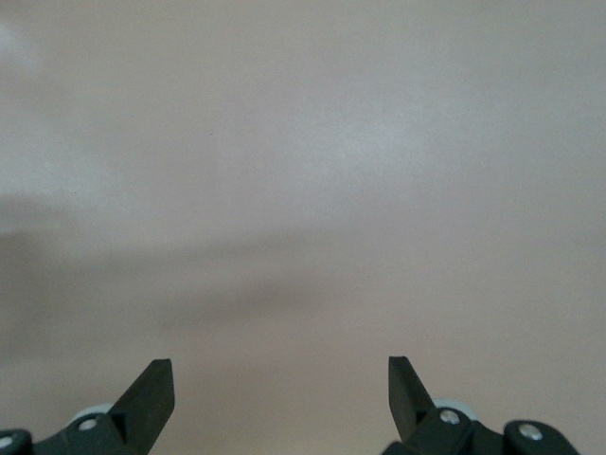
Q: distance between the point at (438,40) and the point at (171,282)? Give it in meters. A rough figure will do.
About 0.58 m, straight-line.

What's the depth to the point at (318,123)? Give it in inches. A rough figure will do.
It's roughly 23 in from the lens.

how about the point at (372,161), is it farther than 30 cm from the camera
Yes

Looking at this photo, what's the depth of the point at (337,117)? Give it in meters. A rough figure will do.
About 0.58 m.

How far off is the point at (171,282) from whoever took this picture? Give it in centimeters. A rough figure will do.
Maybe 62 cm.

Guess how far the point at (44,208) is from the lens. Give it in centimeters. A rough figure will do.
Around 61 cm.

